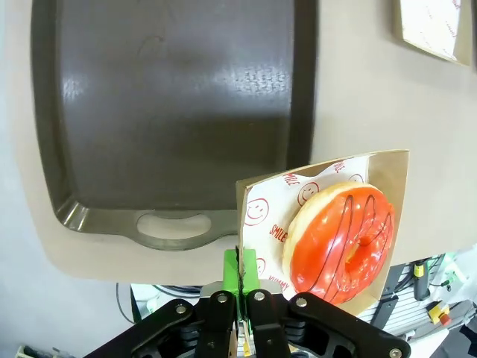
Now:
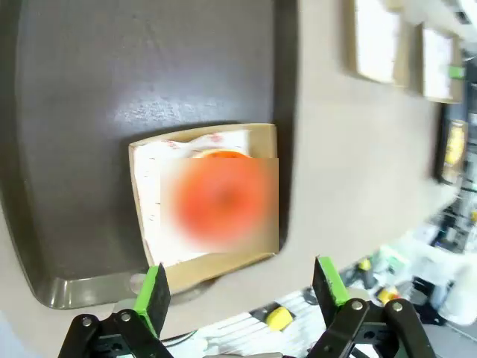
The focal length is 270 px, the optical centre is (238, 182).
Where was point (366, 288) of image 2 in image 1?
[416, 298]
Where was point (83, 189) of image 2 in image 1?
[104, 131]
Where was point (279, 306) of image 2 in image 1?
hidden
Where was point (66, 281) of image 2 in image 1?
[84, 208]
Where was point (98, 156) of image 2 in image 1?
[117, 104]
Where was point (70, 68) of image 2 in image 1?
[97, 32]
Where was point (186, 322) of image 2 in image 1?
[188, 273]
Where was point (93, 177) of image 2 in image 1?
[112, 121]
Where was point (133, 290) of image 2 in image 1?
[135, 226]
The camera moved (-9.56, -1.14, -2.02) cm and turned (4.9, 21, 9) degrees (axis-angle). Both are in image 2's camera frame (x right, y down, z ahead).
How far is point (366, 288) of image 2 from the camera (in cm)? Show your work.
Same point in image 1: (416, 298)
Lens distortion: too large to triangulate
Depth by eye ≈ 76.6 cm
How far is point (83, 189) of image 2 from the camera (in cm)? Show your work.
Same point in image 1: (104, 131)
Lens distortion: too large to triangulate
Depth by eye ≈ 21.4 cm
